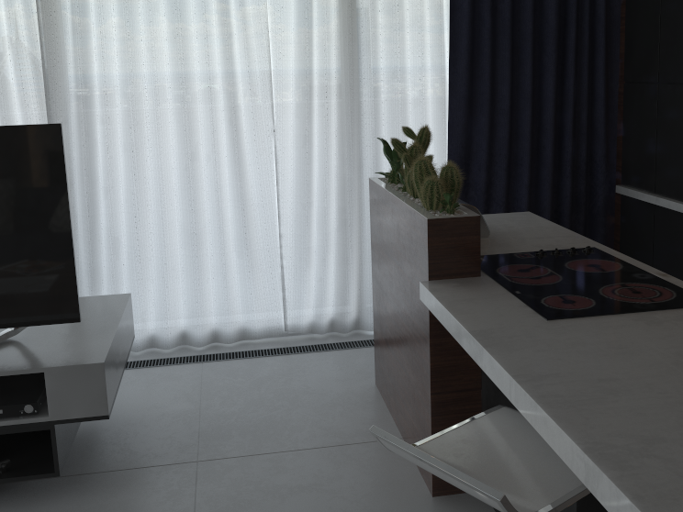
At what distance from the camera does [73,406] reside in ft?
9.09

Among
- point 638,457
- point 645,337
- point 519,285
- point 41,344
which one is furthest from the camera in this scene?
point 41,344

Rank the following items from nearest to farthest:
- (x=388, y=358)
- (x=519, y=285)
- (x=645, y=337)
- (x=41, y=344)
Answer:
(x=645, y=337) → (x=519, y=285) → (x=41, y=344) → (x=388, y=358)

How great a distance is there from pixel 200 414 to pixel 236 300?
3.08 feet

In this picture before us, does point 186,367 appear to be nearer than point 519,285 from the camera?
No

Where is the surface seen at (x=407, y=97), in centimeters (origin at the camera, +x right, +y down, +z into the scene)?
(35, -84, 427)

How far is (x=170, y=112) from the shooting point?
4127 millimetres

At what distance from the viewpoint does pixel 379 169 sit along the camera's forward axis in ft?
14.2

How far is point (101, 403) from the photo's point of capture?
2783 millimetres

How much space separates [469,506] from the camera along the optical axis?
2.72 m

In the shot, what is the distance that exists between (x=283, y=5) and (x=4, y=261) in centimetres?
197

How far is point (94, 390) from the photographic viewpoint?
2771 mm

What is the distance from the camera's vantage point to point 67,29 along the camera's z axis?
156 inches

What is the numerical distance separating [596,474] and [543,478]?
0.74 ft

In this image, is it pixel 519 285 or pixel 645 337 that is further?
pixel 519 285

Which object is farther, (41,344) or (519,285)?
(41,344)

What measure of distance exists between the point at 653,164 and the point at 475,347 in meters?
2.46

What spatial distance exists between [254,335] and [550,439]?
2.94 metres

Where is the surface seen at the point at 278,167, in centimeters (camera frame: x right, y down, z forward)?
(-33, -46, 422)

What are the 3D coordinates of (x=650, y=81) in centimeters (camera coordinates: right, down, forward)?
(156, -88, 401)

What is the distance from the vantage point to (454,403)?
2.73 metres

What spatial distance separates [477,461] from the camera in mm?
1699

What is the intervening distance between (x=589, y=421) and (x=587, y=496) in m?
0.54
